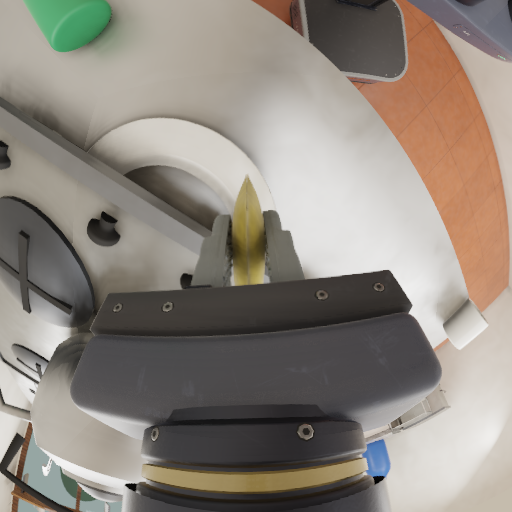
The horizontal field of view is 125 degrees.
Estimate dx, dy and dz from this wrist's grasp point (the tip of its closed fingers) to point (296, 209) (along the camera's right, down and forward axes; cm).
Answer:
(5.0, -2.9, 8.9)

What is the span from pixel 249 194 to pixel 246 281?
50 mm

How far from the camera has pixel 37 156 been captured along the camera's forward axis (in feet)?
0.500

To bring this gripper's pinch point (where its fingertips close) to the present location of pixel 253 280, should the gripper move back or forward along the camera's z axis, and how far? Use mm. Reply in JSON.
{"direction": "back", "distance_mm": 23}

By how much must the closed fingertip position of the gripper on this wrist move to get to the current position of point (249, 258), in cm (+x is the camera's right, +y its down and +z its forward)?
(0.2, 2.3, -3.6)

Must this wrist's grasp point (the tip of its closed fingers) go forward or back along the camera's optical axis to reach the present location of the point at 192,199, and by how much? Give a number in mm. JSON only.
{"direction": "forward", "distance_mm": 74}

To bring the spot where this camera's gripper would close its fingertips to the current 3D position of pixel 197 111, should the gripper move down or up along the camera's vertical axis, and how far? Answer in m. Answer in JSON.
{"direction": "up", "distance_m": 0.113}

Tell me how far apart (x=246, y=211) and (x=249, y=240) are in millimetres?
17

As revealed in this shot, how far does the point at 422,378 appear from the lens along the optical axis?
43 mm

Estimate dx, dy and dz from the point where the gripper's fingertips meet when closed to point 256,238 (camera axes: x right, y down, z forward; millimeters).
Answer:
(6, 12, -36)

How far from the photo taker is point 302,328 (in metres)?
0.064

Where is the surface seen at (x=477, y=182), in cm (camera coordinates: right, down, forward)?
(173.1, -57.4, 117.6)

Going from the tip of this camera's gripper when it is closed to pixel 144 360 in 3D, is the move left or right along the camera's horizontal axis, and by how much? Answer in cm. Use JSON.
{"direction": "left", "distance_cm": 2.5}

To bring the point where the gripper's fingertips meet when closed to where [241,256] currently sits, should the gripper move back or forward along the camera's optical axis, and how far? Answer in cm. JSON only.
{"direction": "back", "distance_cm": 3.2}

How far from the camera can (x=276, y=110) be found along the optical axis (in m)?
0.189

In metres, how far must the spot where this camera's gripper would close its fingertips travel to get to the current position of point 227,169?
0.079

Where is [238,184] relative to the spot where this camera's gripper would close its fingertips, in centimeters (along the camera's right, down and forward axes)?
(-1.1, -4.8, 5.7)

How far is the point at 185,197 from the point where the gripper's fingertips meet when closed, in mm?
108

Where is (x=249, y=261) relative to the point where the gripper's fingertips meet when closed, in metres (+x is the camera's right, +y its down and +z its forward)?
(0.002, 0.025, -0.035)
